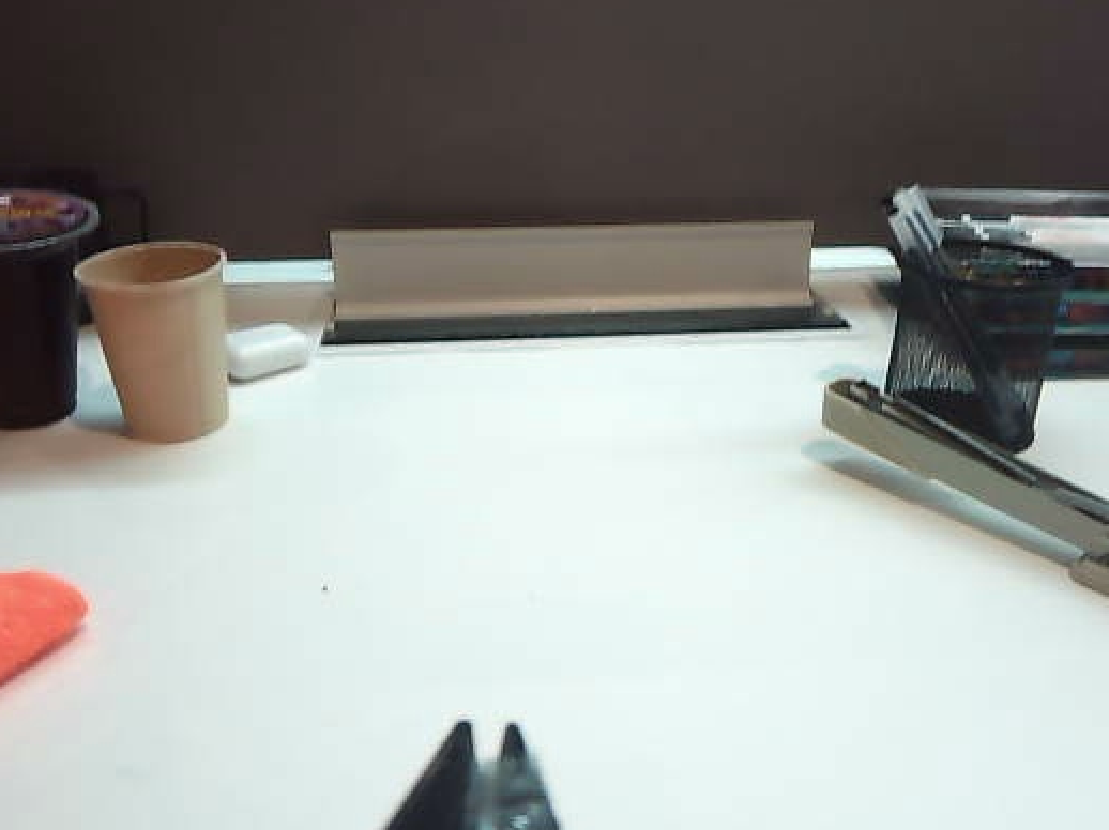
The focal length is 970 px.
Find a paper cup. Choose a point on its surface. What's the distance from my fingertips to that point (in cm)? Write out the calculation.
Where the fingertips would meet: at (484, 760), depth: about 9.5 cm
Paper cup: at (155, 294), depth: about 47.8 cm
Forward = object depth - fingertip depth = 47.8 - 9.5 = 38.3 cm
Right of the fingertips: about -19.8 cm
Down from the fingertips: about -7.6 cm
Straight-line distance = sqrt(forward^2 + right^2 + down^2) = sqrt(38.3^2 + (-19.8)^2 + (-7.6)^2) = 43.8 cm
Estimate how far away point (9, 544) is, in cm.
43.4
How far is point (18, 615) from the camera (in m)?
0.36
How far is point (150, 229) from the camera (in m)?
0.73
